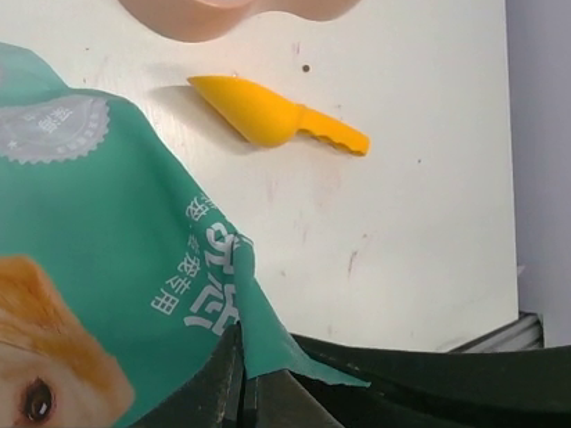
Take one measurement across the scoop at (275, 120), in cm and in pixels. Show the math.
True span: about 4.6 cm
Edges: (264, 146), (286, 98)
Apparent span = sqrt((286 - 264)^2 + (146 - 98)^2) = 53 px
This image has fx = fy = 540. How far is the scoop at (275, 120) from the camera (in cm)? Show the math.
Depth = focal length * true span / apparent span = 540 * 4.6 / 53 = 46.9 cm
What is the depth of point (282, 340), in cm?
14.0
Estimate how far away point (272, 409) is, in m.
0.09
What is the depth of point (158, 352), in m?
0.18
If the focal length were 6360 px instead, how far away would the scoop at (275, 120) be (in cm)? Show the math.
Depth = focal length * true span / apparent span = 6360 * 4.6 / 53 = 552.0 cm
